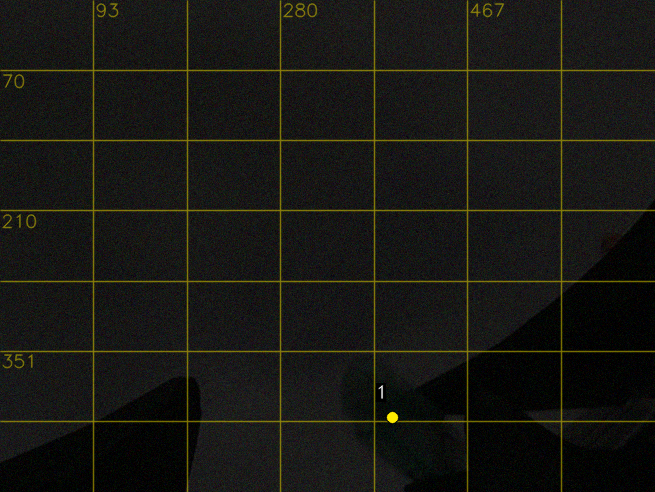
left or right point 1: right
